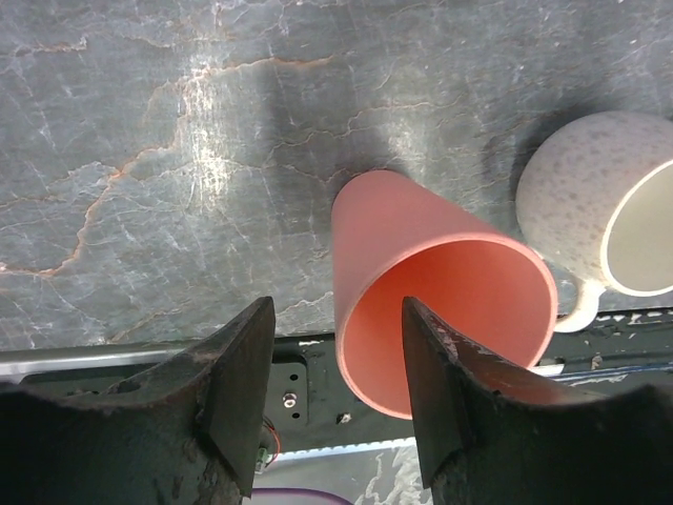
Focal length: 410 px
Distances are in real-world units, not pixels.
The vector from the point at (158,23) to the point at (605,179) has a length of 0.23 m.
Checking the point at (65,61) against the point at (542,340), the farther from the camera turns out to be the point at (65,61).
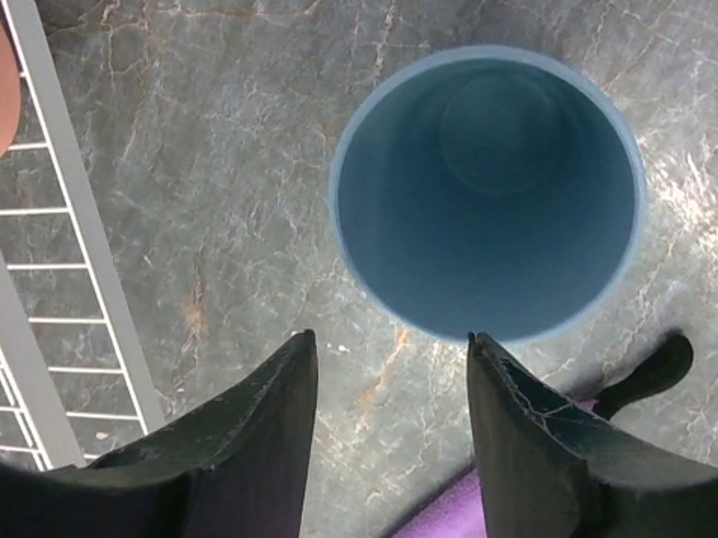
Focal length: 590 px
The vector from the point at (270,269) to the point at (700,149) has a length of 0.19 m.
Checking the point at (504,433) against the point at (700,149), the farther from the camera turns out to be the point at (700,149).
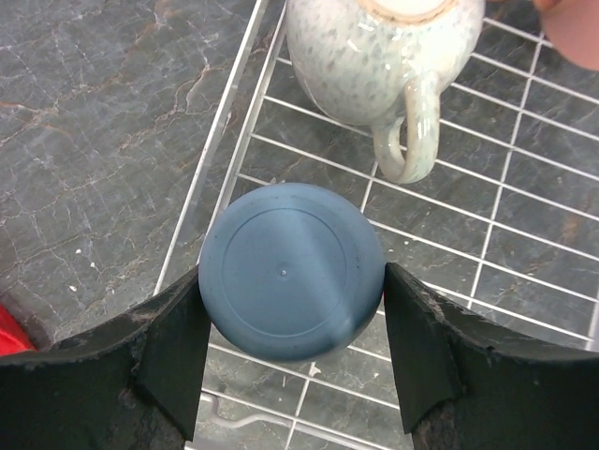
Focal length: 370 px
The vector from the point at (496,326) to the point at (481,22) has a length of 0.15 m.
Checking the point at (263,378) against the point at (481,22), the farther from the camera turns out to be the point at (263,378).
